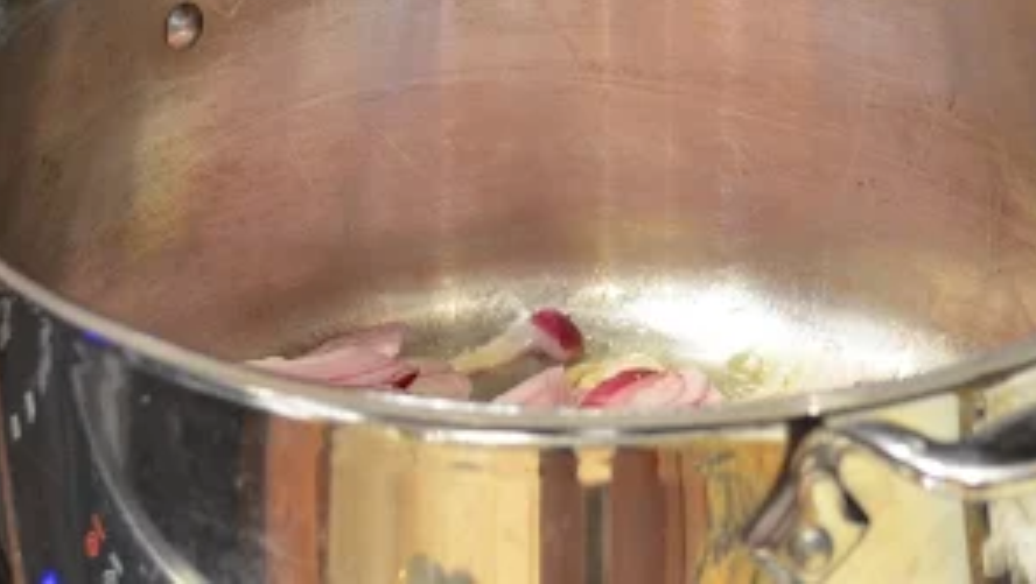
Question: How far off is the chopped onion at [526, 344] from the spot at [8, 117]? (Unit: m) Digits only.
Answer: 0.159

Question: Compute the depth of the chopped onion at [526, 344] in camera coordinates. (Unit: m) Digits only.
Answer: 1.015

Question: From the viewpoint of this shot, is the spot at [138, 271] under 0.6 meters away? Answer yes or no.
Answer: No

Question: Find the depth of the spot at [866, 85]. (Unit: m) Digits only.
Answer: 0.992

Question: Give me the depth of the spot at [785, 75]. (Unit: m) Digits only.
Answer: 1.000

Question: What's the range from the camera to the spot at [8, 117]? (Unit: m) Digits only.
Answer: 0.905

